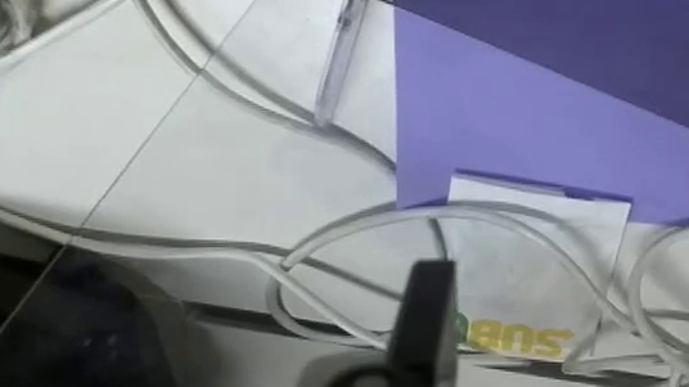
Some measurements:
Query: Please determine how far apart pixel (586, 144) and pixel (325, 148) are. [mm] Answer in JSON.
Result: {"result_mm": 179}
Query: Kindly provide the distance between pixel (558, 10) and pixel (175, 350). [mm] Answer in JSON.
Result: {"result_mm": 419}
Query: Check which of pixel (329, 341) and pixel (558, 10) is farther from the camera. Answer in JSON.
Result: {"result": "pixel (329, 341)"}
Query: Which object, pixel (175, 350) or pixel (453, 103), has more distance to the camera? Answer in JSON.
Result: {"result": "pixel (175, 350)"}
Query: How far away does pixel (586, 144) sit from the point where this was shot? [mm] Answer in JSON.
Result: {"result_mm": 611}
